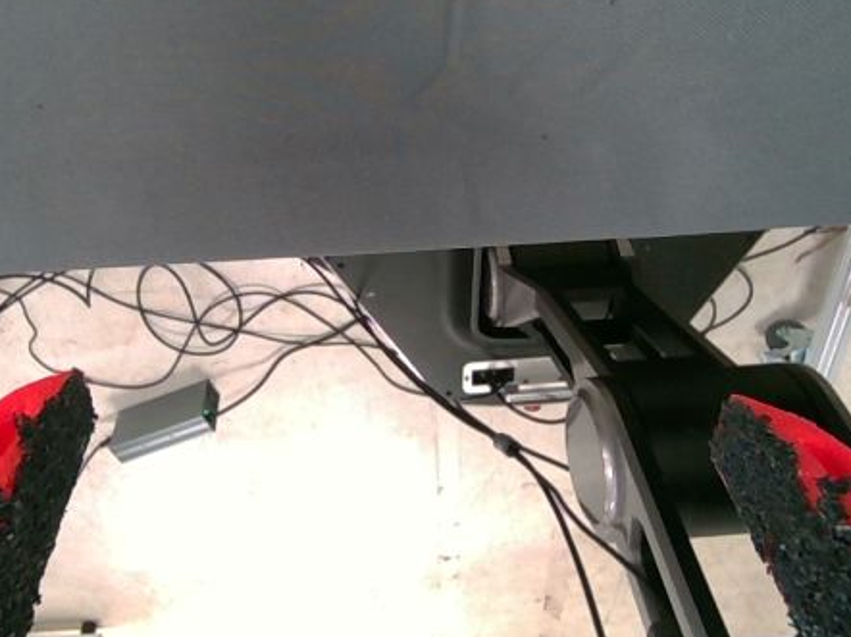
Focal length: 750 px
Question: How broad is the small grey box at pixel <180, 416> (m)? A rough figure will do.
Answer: roughly 0.1 metres

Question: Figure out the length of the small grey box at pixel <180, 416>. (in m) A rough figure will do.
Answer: roughly 0.2 metres

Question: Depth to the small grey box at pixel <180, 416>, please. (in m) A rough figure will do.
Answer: roughly 1.4 metres

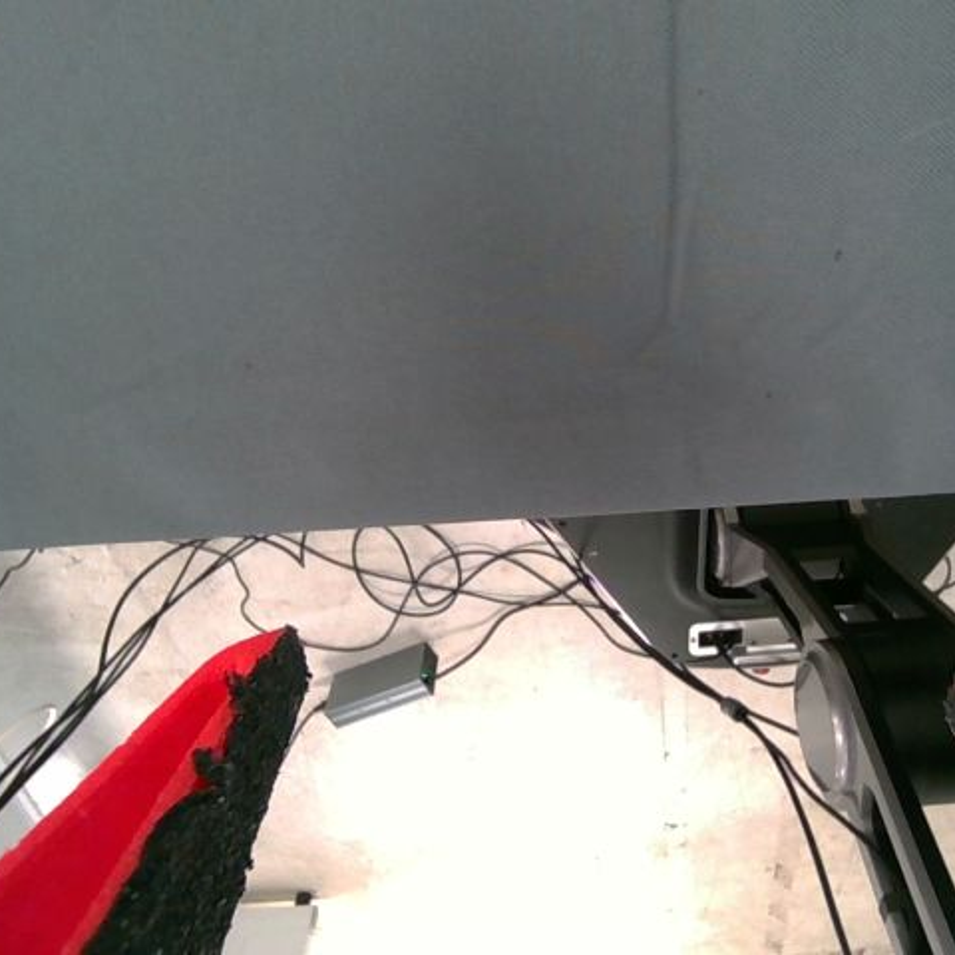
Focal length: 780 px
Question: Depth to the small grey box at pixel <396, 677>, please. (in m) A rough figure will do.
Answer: roughly 1.4 metres

